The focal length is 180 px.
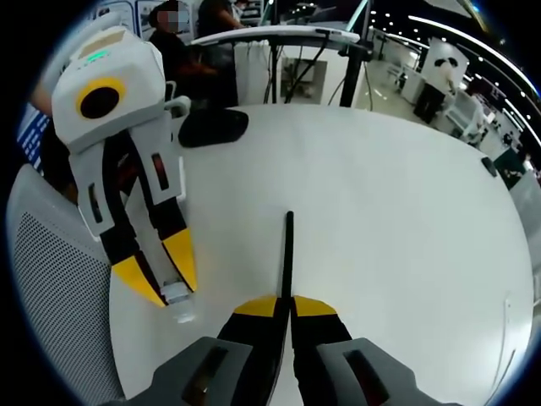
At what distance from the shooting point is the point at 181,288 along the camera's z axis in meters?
0.109

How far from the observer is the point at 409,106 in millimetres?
2320

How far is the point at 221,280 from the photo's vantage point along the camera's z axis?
12.8 cm

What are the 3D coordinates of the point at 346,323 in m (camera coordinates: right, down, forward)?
(0.052, 0.087, 0.112)

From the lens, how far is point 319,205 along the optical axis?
16.8 centimetres

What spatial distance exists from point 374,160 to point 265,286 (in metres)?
0.204

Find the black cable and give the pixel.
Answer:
(287, 246)

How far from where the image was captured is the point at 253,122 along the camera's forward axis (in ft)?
0.796

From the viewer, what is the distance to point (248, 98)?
1270mm

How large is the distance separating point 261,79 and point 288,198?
4.712 ft

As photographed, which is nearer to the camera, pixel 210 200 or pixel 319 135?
pixel 210 200

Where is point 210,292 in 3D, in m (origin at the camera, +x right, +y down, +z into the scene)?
(-0.053, 0.064, 0.122)

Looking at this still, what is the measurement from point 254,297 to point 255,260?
0.099ft

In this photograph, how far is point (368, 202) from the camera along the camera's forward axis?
0.172 metres

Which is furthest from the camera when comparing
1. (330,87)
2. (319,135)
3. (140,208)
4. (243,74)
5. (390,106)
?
(390,106)

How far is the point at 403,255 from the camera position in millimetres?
141

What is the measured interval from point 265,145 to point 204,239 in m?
0.133

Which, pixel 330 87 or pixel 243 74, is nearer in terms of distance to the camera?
pixel 243 74
